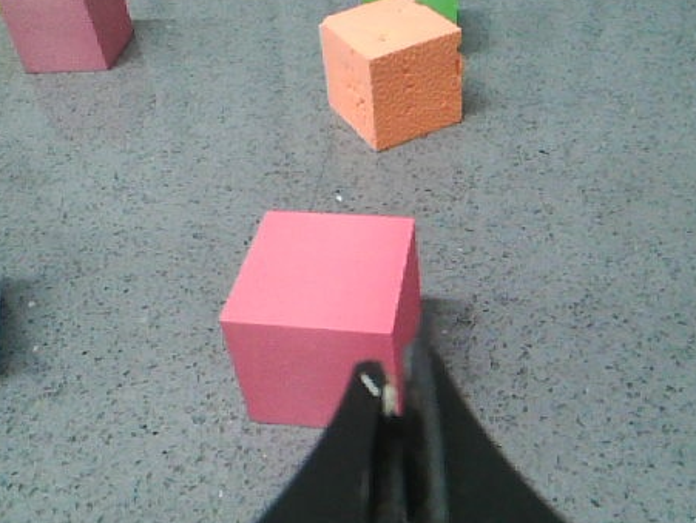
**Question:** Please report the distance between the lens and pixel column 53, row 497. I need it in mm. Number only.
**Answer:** 297

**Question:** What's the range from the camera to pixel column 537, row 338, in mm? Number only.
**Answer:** 325

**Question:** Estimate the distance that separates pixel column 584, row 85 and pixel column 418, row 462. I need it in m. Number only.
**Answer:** 0.424

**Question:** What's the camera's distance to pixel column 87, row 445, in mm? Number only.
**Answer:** 313

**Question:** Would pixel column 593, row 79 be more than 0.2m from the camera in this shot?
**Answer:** Yes

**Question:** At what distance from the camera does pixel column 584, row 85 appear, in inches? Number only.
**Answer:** 18.4

